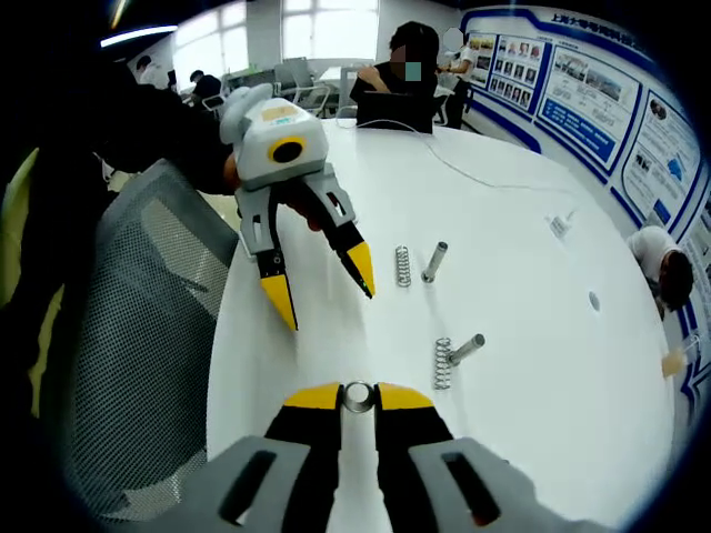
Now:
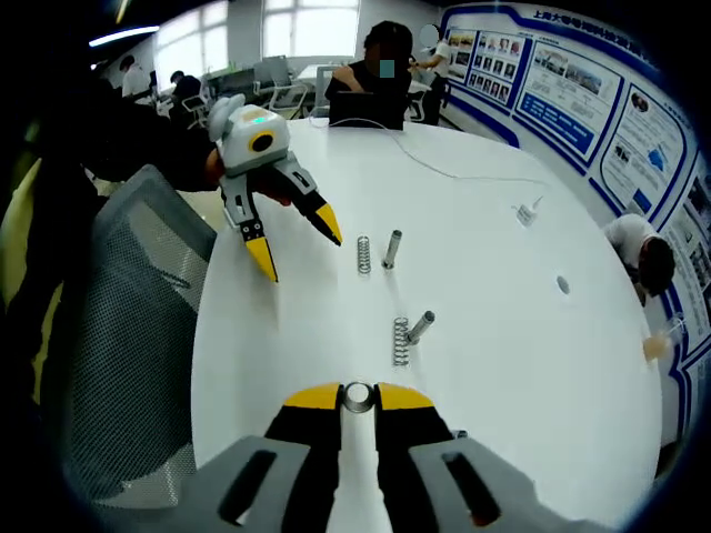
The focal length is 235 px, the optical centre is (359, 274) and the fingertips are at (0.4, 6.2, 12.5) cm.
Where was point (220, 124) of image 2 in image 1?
[234, 122]
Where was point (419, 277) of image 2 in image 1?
[460, 292]
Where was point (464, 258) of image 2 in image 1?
[504, 272]
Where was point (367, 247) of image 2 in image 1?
[406, 258]
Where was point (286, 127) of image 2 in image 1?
[322, 132]
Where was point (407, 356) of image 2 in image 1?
[448, 380]
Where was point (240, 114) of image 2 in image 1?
[260, 111]
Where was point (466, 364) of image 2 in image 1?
[506, 387]
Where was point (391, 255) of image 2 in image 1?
[433, 269]
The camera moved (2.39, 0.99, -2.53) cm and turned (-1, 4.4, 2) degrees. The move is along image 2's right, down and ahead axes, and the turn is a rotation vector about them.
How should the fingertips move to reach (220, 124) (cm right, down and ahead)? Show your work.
Same point in image 1: (234, 122)
Lens distortion: too large to triangulate
Depth ≈ 15.7 cm
Right of the camera ≈ -12.9 cm
Down from the camera ≈ -14.0 cm
Offset = (right, down, depth) - fingertips = (-12.9, -14.0, 15.7) - (0.4, 6.2, 12.5) = (-13.3, -20.2, 3.2) cm
Between the fingers? no
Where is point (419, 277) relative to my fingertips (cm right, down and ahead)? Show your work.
Same point in image 1: (460, 292)
Lens distortion: too large to triangulate
Depth ≈ 29.9 cm
Right of the camera ≈ 7.8 cm
Down from the camera ≈ 0.4 cm
Offset = (right, down, depth) - fingertips = (7.8, 0.4, 29.9) - (0.4, 6.2, 12.5) = (7.4, -5.8, 17.4) cm
Between the fingers? no
